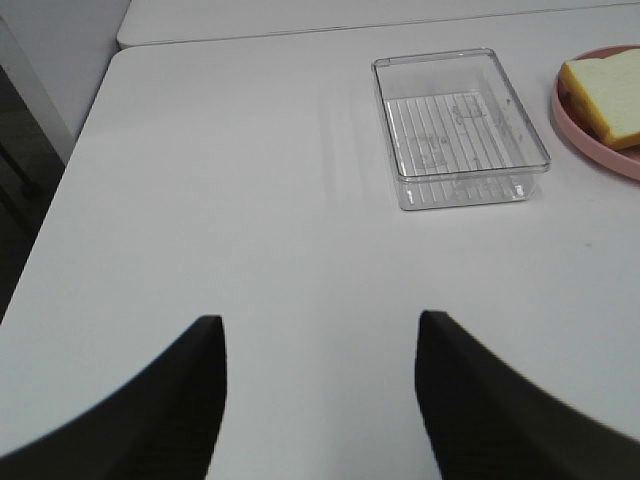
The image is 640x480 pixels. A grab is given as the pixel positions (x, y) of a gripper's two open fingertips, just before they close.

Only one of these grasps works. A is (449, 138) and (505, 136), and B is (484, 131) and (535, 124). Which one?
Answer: B

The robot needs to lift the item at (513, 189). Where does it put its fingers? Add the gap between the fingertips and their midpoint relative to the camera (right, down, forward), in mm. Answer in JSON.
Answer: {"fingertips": [[481, 125], [534, 119]], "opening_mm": 55, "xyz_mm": [195, -98, 510]}

